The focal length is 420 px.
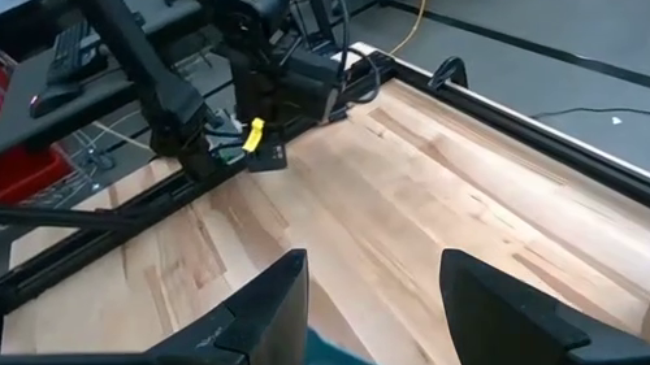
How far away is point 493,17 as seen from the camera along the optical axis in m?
2.592

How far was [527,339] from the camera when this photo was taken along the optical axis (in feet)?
0.211

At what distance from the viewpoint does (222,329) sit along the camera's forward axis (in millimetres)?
64

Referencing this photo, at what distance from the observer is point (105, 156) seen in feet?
8.589

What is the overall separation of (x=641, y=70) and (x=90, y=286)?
222.4 centimetres

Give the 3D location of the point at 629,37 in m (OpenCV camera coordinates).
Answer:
(1.507, -0.719, 2.022)

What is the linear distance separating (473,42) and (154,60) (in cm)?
227.6

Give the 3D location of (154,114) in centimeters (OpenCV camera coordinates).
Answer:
(-23.7, -9.4, 59.8)

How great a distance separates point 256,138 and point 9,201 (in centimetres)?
213.7

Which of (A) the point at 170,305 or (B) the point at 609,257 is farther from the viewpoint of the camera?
(A) the point at 170,305

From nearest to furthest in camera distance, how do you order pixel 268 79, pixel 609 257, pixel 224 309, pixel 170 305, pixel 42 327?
pixel 224 309 < pixel 609 257 < pixel 268 79 < pixel 170 305 < pixel 42 327

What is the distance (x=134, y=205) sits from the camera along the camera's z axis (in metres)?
0.692

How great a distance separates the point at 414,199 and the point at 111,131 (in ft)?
8.894

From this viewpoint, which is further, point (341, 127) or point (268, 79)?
point (341, 127)

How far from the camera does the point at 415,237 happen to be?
1.616 feet

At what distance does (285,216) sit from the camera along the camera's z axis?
1.942ft

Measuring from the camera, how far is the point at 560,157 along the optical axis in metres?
0.496

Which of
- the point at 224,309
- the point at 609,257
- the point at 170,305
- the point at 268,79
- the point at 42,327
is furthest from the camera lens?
the point at 42,327

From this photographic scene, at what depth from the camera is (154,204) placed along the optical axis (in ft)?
2.219

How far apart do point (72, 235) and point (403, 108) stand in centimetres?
57.1

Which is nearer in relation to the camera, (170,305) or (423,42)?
(170,305)

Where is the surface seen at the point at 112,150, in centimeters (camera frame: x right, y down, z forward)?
(-133.2, -20.2, 270.0)

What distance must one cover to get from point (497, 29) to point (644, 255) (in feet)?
7.941
